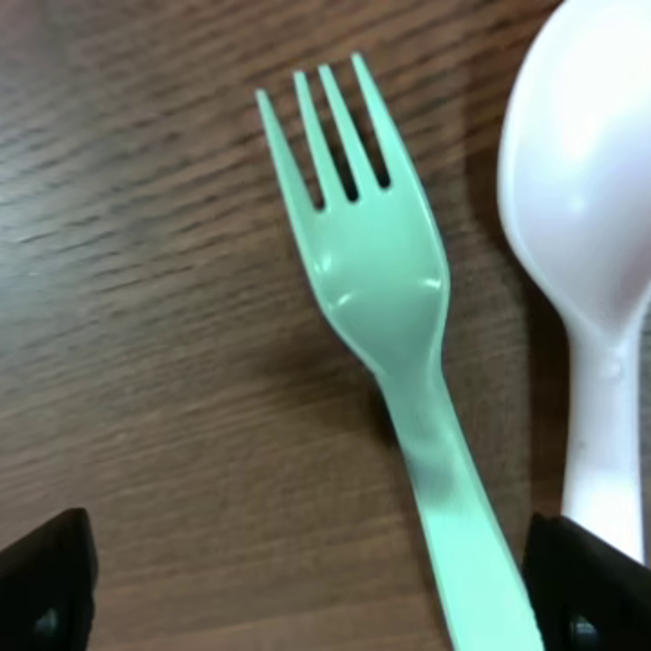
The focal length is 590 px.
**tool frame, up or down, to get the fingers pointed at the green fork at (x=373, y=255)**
up

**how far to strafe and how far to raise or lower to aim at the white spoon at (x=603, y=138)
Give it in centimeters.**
right by 4.5 centimetres, then up by 5.9 centimetres

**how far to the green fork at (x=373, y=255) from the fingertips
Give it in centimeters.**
roughly 4.9 centimetres

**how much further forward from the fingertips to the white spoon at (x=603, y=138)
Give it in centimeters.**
roughly 2.7 centimetres

